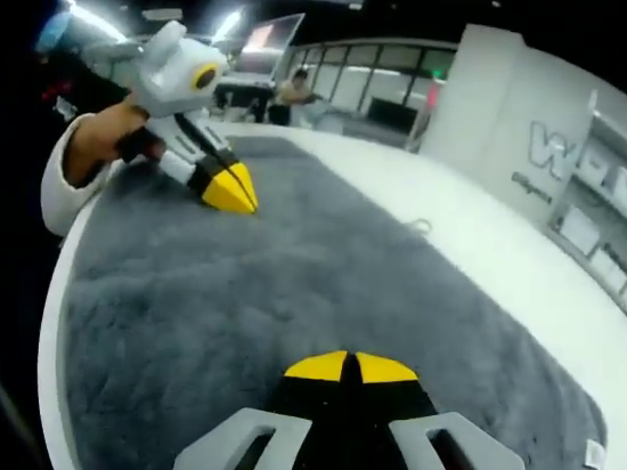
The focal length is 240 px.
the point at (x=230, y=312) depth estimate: 12.9 cm.
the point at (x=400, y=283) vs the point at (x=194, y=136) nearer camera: The point at (x=400, y=283).
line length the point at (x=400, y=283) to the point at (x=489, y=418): 12.1 cm.
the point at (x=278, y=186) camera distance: 27.4 cm.
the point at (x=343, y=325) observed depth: 13.5 cm.
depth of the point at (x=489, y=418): 8.3 cm.
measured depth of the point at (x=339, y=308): 14.5 cm.
